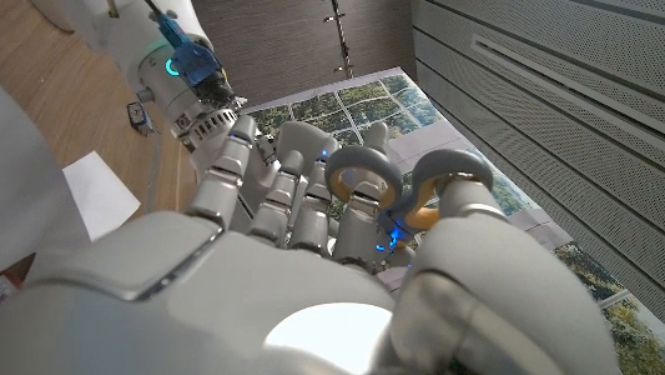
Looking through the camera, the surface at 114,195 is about 0.36 m away.
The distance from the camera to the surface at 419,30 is 2.09 m.
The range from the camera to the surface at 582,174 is 1.24 m.
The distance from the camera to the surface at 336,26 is 1.90 m.
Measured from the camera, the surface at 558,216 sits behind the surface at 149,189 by 0.88 m.
